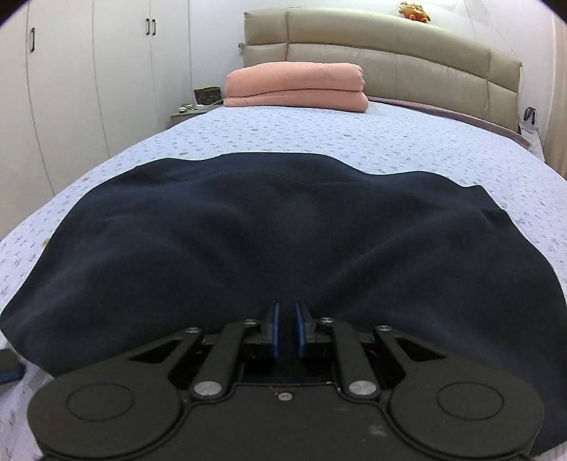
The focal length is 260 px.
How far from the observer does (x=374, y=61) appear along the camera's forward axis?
49.91 inches

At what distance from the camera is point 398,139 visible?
0.624 metres

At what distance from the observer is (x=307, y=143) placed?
53.4 centimetres

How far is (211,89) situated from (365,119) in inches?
56.18

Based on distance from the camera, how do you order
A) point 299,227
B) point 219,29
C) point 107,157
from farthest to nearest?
point 219,29, point 107,157, point 299,227

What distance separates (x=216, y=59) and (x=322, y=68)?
121.7 cm

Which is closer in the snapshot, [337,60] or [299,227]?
[299,227]

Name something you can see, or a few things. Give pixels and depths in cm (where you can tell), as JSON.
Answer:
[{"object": "folded pink blanket", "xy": [295, 87], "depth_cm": 96.7}, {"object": "nightstand", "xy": [177, 118]}, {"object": "beige padded headboard", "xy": [389, 46], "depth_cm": 120.1}, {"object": "large dark navy garment", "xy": [284, 227]}, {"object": "floral light-blue bedspread", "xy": [354, 138], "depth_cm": 58.7}]

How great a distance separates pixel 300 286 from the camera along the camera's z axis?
15.8 cm

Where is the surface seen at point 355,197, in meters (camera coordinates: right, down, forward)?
(0.052, -0.039, 0.197)

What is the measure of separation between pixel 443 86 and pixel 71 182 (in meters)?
2.216

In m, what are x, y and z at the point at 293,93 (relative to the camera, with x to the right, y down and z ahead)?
(0.025, -0.654, 0.975)

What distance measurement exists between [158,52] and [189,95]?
0.524 metres

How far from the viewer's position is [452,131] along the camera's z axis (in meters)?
0.884

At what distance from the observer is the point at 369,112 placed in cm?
98.4

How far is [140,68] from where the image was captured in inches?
46.74

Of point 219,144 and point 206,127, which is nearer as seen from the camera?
point 219,144

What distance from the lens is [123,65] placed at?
104.2cm
